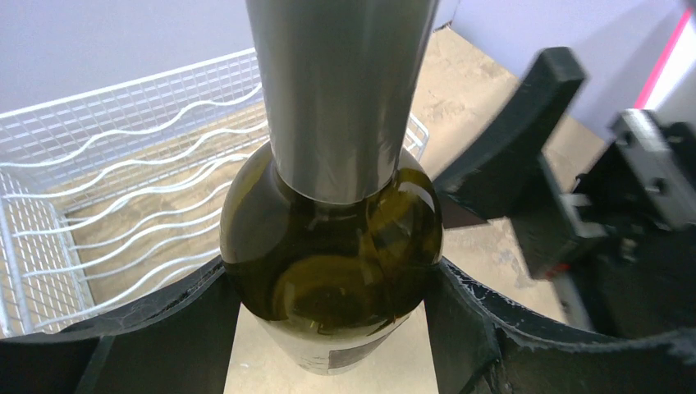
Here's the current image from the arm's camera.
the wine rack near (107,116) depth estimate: 349 millimetres
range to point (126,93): 346 millimetres
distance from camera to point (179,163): 472 millimetres
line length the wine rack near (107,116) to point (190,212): 140 millimetres
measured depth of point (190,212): 438 millimetres
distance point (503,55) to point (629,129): 714 millimetres
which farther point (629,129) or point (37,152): point (37,152)
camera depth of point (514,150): 153 millimetres
